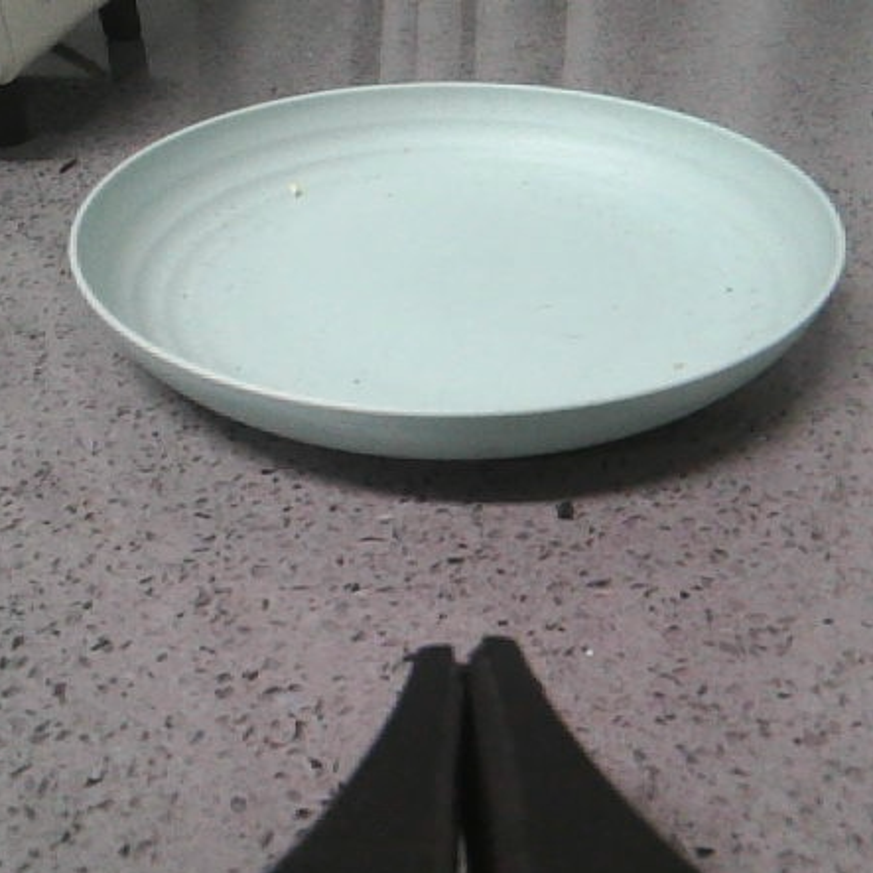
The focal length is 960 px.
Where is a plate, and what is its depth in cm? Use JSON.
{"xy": [448, 270], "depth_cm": 27.9}
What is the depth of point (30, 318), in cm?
26.2
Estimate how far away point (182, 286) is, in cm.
26.7
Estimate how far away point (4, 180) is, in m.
0.335
